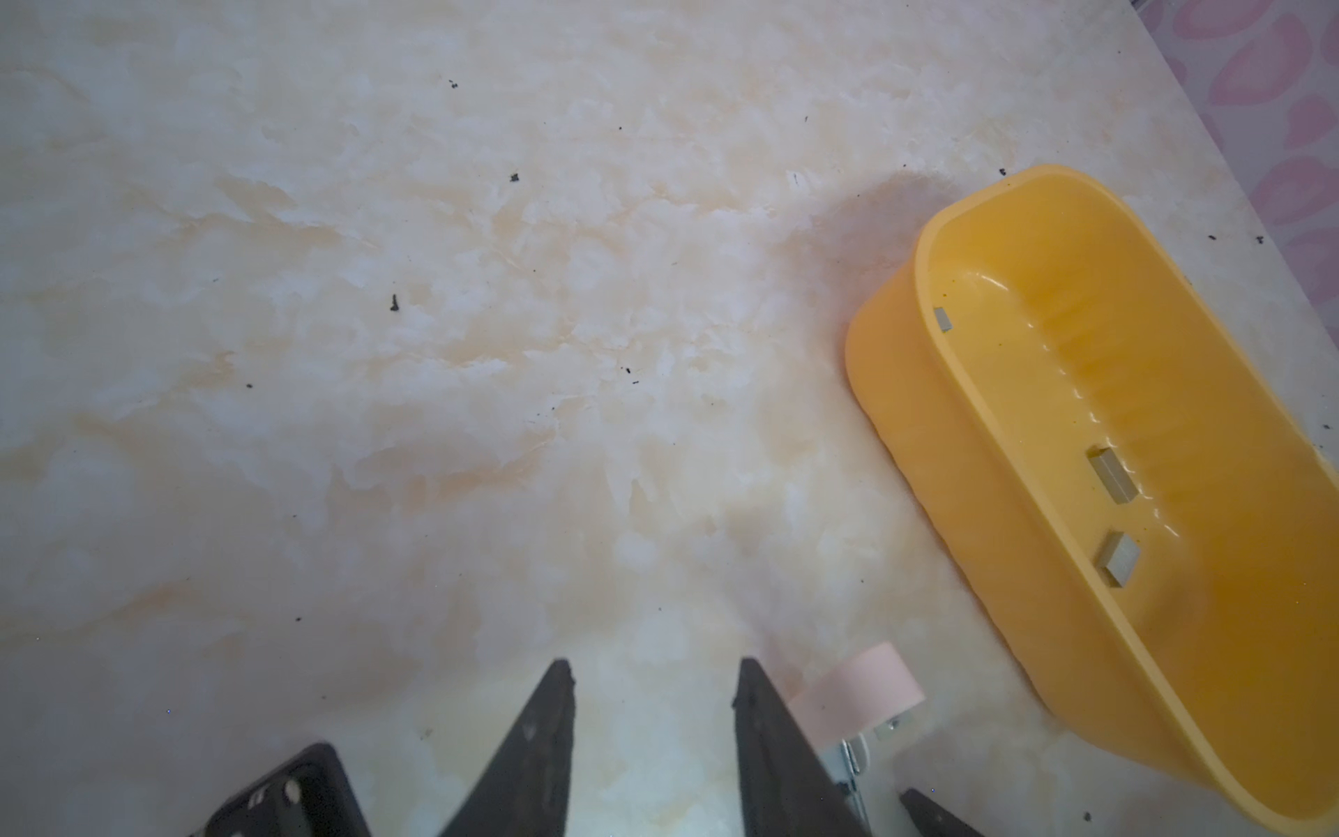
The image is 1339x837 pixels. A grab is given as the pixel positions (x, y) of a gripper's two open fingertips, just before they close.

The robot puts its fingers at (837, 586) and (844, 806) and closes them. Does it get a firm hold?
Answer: Yes

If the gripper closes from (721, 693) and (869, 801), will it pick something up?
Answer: No

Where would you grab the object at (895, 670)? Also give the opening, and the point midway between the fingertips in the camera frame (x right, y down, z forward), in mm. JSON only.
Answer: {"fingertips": [[766, 794], [890, 605]], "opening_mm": 77, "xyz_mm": [64, 90, 165]}

